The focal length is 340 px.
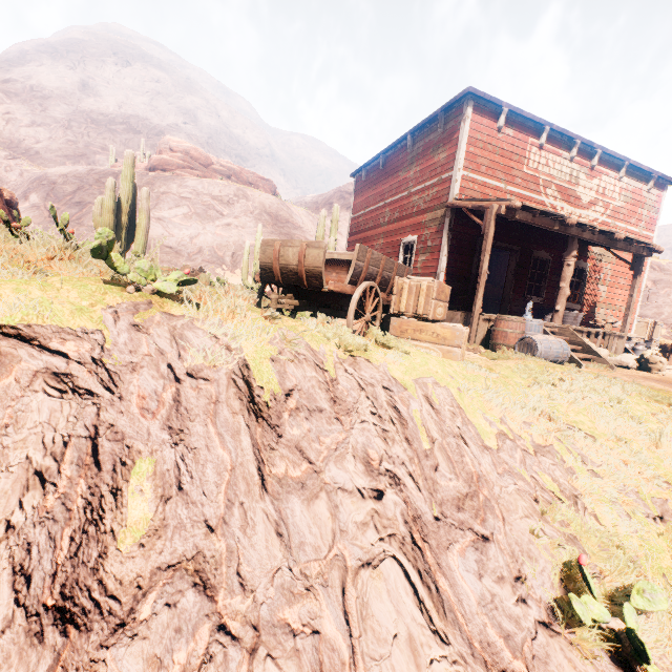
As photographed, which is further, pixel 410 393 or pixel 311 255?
pixel 311 255

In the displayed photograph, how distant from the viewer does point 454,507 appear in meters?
2.44

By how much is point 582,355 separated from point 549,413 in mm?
5591

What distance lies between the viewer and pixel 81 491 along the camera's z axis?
4.24 feet

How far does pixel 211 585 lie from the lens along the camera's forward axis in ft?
4.51

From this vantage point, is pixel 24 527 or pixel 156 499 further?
pixel 156 499

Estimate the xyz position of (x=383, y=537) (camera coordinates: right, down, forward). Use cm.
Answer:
(28, 118, 197)

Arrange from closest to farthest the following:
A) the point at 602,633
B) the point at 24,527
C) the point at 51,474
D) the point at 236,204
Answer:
the point at 24,527
the point at 51,474
the point at 602,633
the point at 236,204

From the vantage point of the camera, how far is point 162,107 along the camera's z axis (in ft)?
243

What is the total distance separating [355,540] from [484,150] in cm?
1147

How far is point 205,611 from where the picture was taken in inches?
51.7

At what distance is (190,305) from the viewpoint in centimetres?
221

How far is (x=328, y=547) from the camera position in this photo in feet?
5.93

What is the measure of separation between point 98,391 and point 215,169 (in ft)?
174

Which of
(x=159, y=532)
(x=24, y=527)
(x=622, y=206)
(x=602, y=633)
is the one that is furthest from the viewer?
(x=622, y=206)

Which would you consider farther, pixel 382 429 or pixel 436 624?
pixel 382 429

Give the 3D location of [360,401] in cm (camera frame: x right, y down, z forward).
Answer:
(20, 53, 269)

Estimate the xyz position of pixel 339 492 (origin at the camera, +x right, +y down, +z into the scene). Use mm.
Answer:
(23, 970, 2076)

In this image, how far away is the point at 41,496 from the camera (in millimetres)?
1219

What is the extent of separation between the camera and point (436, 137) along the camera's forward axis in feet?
36.0

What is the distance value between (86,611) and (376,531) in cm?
139

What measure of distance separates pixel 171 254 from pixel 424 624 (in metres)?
35.7

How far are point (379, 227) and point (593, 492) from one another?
12658 millimetres
